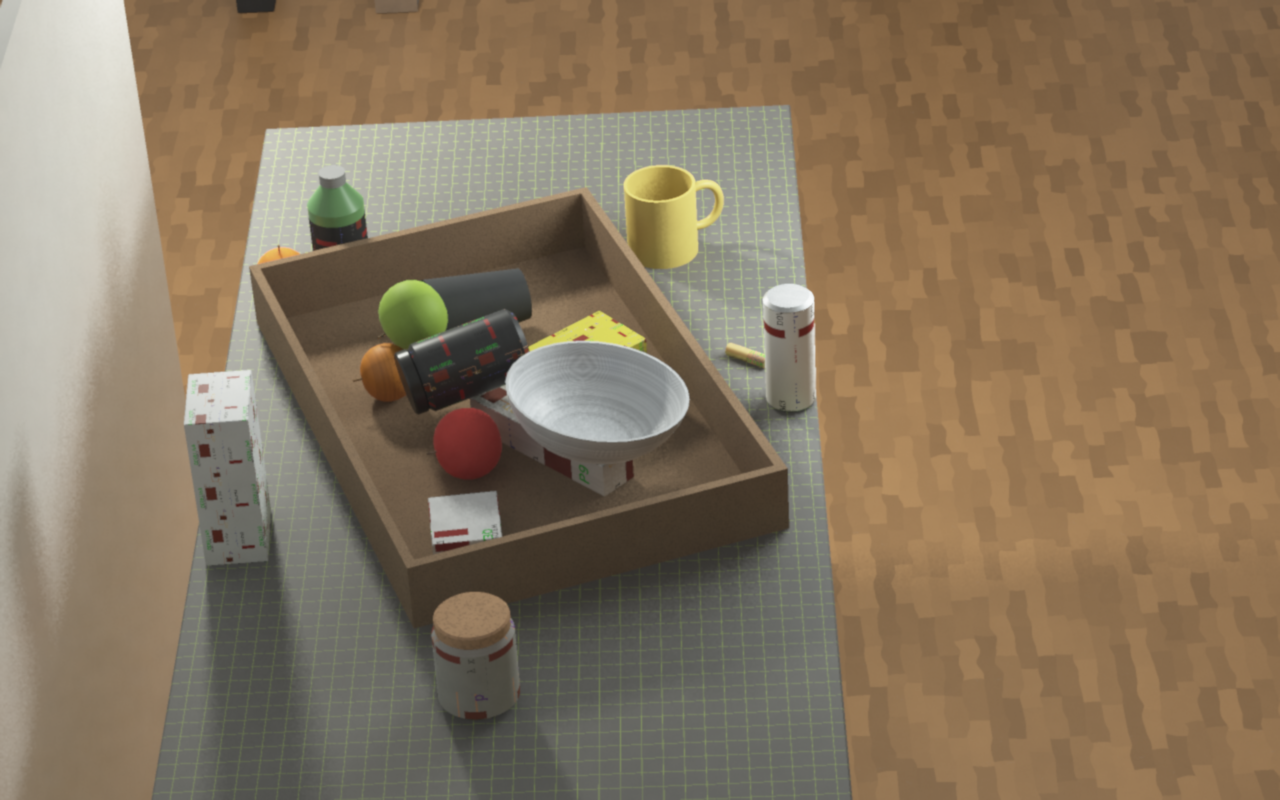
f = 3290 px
Measured point to point, the mug at pixel (x=665, y=215) and the jar at pixel (x=461, y=361) are 0.40 meters apart.
Measured point to point, the box at pixel (x=463, y=520) and the bowl at pixel (x=596, y=400) are 0.22 meters apart.
Measured point to point, the point at (x=593, y=322) and the point at (x=863, y=227) are 1.45 meters apart.
Measured point to point, the point at (x=1126, y=465) and the point at (x=639, y=311) are 1.03 meters apart.
Measured point to point, the point at (x=837, y=681) and the point at (x=629, y=555) are 0.27 meters apart.
From where the picture was taken, the point at (x=837, y=681) is about 3.14 meters away.
The distance from the camera to the box at pixel (x=463, y=520) is 3.33 meters.
